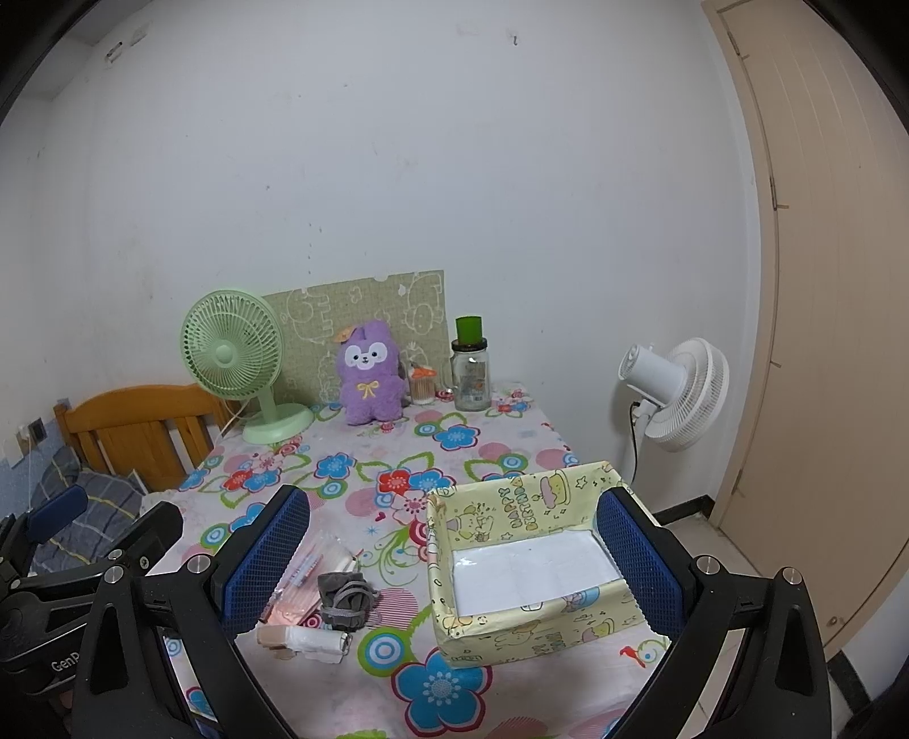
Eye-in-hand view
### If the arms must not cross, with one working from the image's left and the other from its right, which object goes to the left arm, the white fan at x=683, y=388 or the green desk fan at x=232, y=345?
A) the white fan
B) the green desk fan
B

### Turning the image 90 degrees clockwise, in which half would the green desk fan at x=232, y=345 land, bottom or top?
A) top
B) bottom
A

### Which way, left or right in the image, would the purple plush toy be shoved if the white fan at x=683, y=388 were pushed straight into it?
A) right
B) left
B

